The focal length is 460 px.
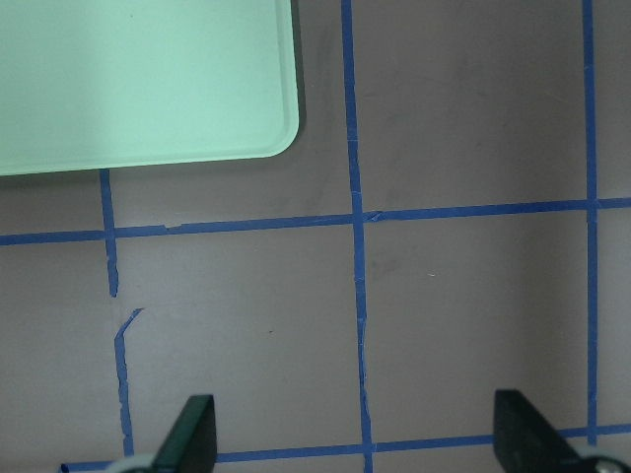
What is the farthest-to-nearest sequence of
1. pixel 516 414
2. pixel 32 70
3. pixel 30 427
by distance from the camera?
pixel 30 427 → pixel 32 70 → pixel 516 414

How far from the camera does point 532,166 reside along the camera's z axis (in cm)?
45.5

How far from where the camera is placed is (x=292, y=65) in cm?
43.5

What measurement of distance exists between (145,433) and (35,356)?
135mm

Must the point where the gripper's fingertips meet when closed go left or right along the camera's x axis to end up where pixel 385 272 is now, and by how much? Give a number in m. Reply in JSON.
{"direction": "right", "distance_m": 0.056}

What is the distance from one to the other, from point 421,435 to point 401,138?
12.06 inches

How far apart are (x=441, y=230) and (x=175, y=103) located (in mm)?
287

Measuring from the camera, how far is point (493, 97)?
0.447m

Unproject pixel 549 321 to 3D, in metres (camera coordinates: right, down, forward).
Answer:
(0.240, 0.086, 0.471)

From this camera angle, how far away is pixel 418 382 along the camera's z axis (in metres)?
0.473

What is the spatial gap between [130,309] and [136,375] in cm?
6.8

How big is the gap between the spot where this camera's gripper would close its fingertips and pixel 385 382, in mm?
329

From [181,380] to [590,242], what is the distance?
43.8cm

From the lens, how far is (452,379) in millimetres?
474

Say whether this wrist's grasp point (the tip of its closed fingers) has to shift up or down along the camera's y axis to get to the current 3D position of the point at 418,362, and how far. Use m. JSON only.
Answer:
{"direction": "down", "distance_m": 0.070}

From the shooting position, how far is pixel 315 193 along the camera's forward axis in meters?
0.451

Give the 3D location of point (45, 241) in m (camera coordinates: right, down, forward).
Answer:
(-0.265, 0.004, 0.447)

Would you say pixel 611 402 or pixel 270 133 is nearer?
pixel 270 133

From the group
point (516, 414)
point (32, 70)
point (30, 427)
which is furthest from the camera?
point (30, 427)

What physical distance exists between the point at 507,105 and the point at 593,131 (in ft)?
0.299

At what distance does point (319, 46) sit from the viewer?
1.436 feet

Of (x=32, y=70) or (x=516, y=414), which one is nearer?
(x=516, y=414)

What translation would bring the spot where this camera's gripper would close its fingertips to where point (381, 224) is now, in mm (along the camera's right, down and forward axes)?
(52, -72, 296)

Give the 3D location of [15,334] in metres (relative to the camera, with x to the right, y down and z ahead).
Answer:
(-0.301, 0.096, 0.454)

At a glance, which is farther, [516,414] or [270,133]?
[270,133]

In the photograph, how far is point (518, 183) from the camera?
45.6 cm

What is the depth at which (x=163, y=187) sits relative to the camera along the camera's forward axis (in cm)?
44.6
